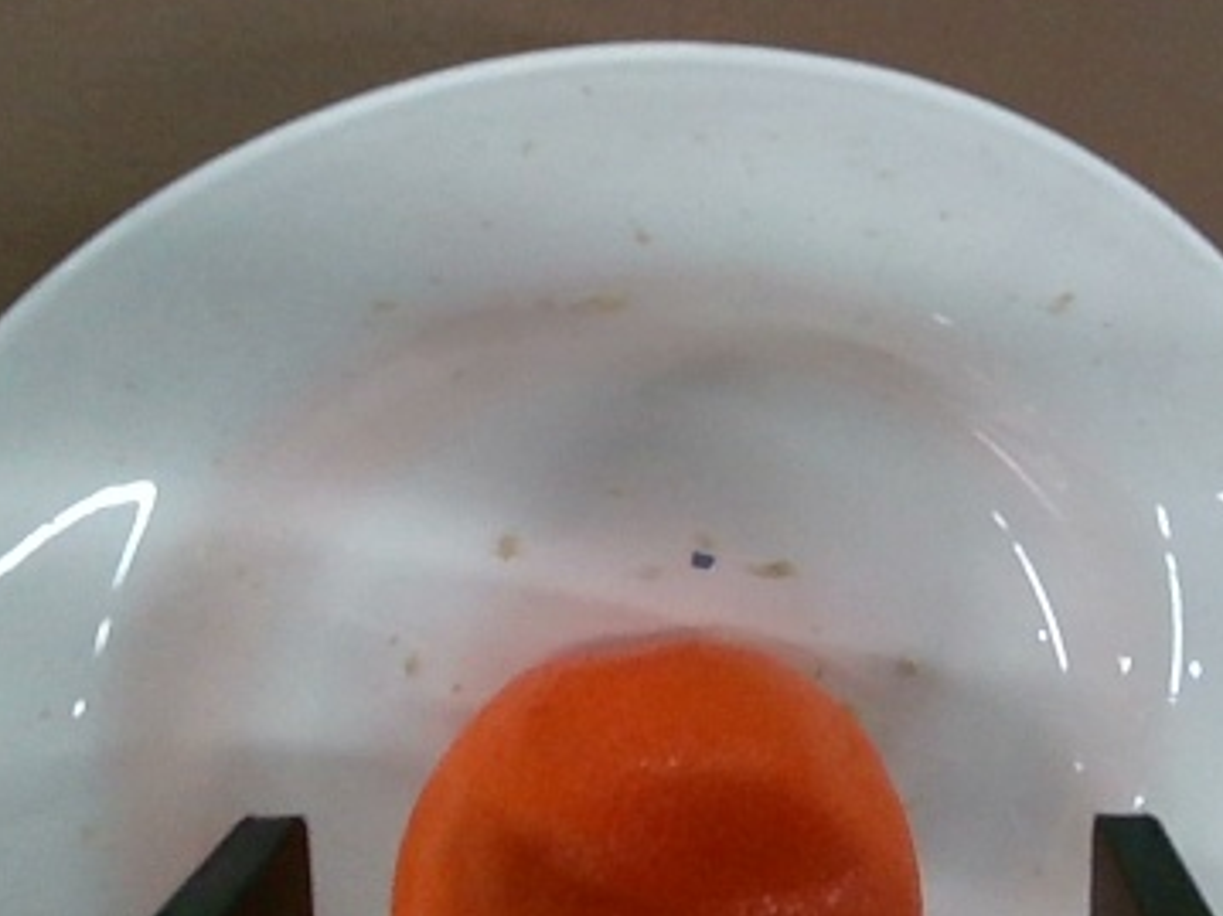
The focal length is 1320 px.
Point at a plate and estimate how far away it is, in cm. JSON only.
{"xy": [369, 400], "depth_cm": 17.7}
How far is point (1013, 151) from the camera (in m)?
0.165
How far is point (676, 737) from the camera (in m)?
0.167
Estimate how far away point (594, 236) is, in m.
0.170
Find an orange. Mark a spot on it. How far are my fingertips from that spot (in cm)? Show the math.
Where the fingertips would meet: pixel (705, 843), depth ≈ 16.4 cm
Orange: pixel (659, 893), depth ≈ 15.5 cm
Forward = object depth - fingertip depth = 15.5 - 16.4 = -0.9 cm
Right of the fingertips ≈ -0.5 cm
Down from the fingertips ≈ 0.3 cm
Straight-line distance = sqrt(forward^2 + right^2 + down^2) = sqrt((-0.9)^2 + (-0.5)^2 + 0.3^2) = 1.1 cm
